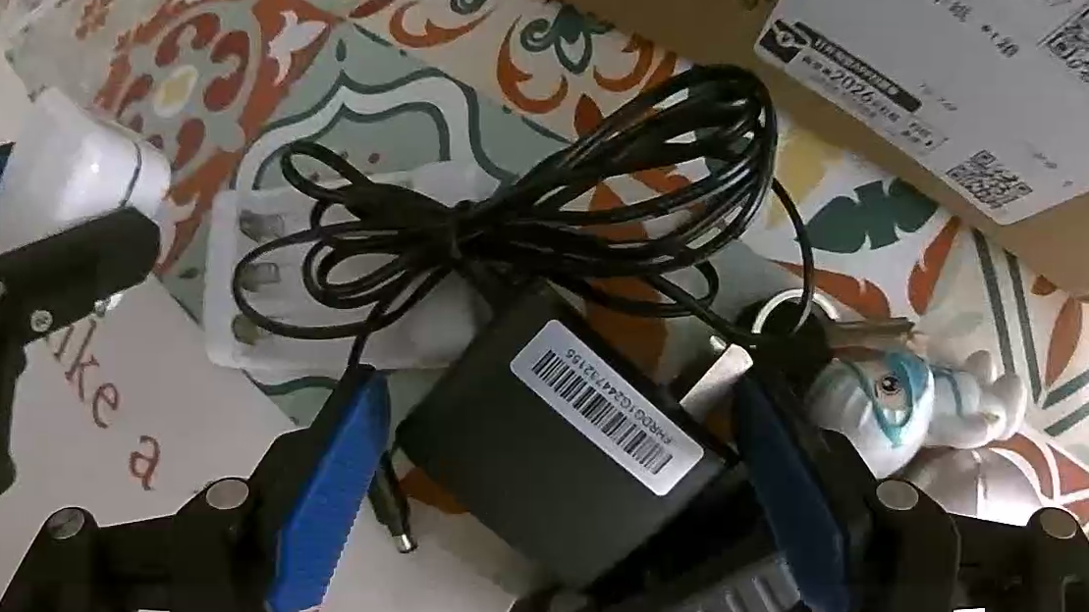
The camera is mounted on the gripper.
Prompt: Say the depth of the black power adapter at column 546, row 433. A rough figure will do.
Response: About 10 cm.

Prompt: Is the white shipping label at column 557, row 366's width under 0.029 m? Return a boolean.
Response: true

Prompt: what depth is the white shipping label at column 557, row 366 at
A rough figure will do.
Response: Close to 10 cm.

